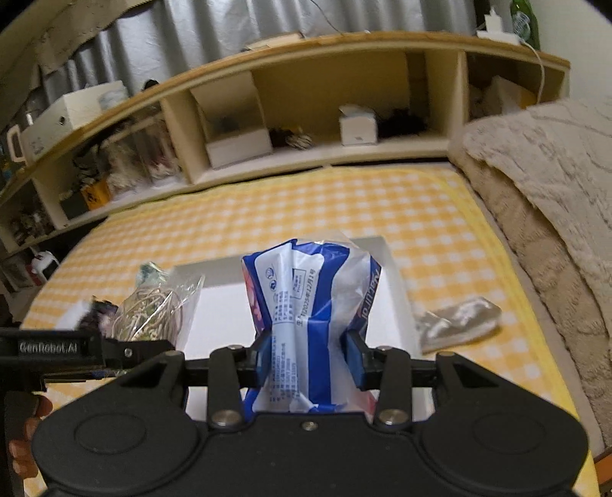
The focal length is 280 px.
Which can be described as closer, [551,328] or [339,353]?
[339,353]

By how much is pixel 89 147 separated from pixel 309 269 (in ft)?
3.140

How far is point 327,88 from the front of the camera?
0.716m

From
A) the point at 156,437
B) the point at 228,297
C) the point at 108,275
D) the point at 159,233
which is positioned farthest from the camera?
the point at 159,233

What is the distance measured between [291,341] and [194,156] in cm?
71.5

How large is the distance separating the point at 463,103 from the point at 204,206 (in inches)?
25.25

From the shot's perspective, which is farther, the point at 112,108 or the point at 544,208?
the point at 112,108

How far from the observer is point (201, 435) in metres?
0.049

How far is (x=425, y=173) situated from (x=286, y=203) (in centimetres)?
29.9

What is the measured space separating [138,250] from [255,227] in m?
0.278

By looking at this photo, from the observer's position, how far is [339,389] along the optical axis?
4.69 inches

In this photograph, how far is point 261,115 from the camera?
70.4 cm

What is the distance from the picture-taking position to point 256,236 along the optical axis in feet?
1.621

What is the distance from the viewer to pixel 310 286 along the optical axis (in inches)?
5.33

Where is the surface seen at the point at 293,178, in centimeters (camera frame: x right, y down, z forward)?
(-4.2, -19.6, 62.1)

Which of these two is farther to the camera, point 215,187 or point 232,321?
point 215,187

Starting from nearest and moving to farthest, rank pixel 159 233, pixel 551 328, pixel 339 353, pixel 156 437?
pixel 156 437 → pixel 339 353 → pixel 551 328 → pixel 159 233

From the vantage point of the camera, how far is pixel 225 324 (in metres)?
0.361

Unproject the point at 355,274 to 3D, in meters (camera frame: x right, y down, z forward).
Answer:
(0.022, 0.005, 0.142)

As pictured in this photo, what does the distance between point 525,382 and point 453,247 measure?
22.6 cm

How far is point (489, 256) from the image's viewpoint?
0.362 metres

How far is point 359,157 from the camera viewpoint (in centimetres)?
63.0

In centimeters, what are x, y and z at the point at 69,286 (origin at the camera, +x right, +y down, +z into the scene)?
(-57.1, 5.0, 48.6)
